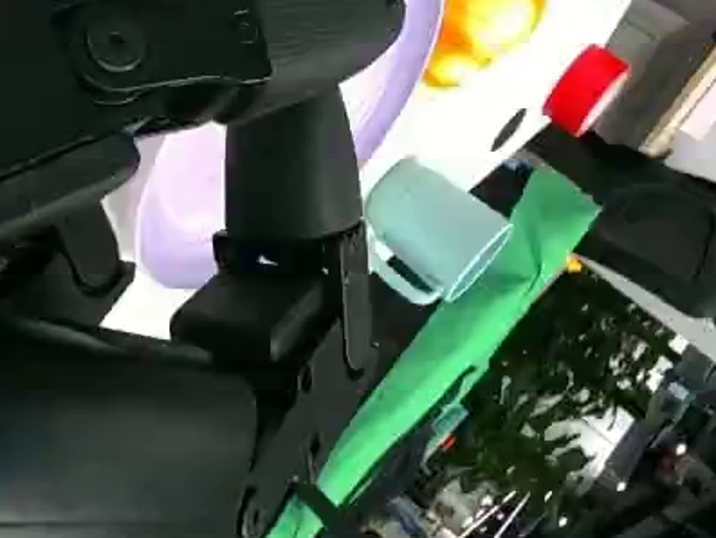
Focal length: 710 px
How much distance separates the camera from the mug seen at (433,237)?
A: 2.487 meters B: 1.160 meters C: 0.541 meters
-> C
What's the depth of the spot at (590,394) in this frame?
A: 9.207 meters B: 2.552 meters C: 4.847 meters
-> C
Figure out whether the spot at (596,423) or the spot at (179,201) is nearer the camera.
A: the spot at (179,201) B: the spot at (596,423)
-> A
